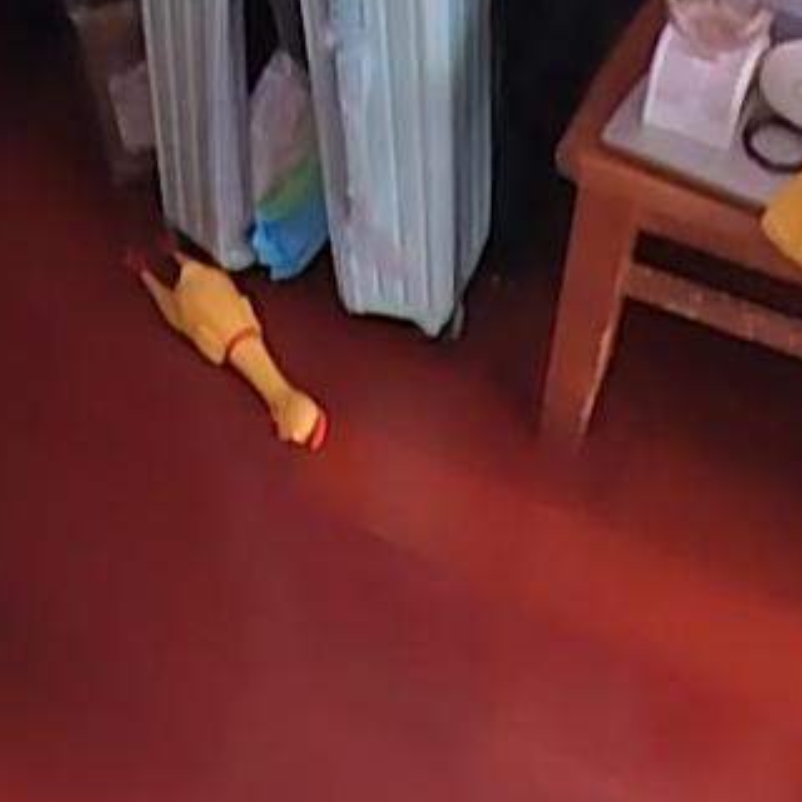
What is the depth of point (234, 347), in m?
1.606
